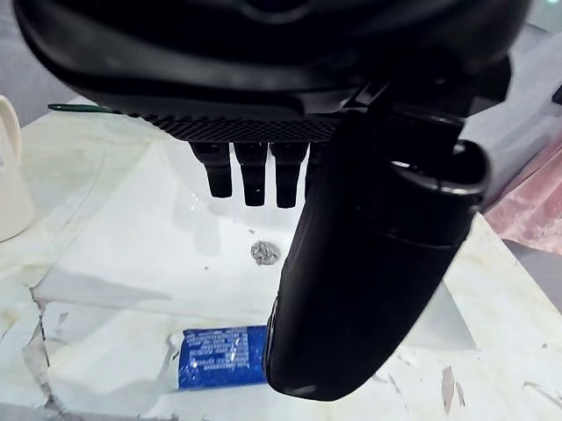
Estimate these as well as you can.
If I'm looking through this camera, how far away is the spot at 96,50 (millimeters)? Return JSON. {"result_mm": 44}
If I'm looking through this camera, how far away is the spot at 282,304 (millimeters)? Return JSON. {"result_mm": 76}
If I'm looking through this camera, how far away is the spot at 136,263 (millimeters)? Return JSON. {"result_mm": 338}
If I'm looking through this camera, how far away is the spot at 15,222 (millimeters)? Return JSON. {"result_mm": 267}
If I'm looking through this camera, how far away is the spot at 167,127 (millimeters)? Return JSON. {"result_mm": 72}
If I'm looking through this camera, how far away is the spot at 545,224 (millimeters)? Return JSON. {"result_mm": 669}
